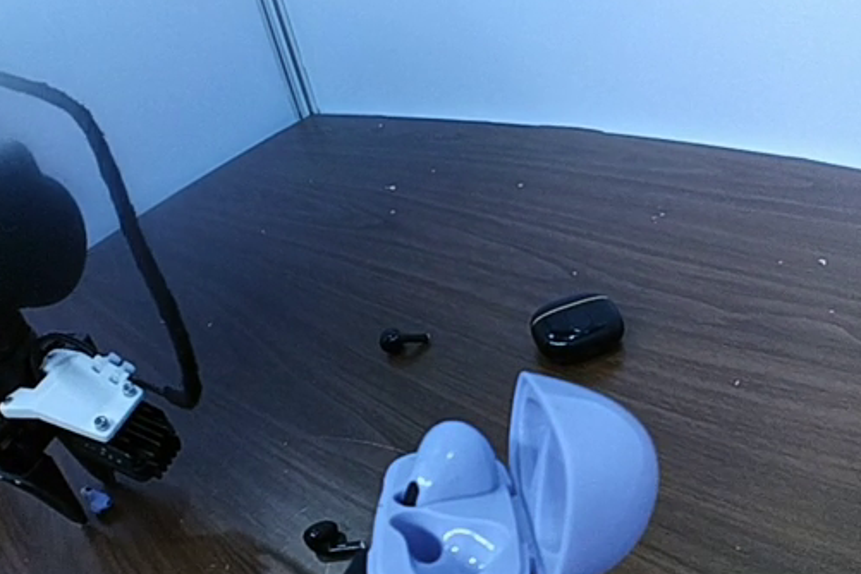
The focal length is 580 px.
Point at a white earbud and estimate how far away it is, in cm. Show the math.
Position in the image: (456, 459)
Endpoints: (412, 467), (492, 452)
Span in the image = √((492 - 412)² + (467 - 452)²) = 81 px
True span ≈ 1.2 cm
Depth = focal length × true span / span in the image = 580 × 1.2 / 81 = 8.6 cm
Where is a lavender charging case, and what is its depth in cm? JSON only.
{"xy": [452, 562], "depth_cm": 7.1}
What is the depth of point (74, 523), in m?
0.30
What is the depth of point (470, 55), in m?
0.69
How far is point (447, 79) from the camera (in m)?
0.74
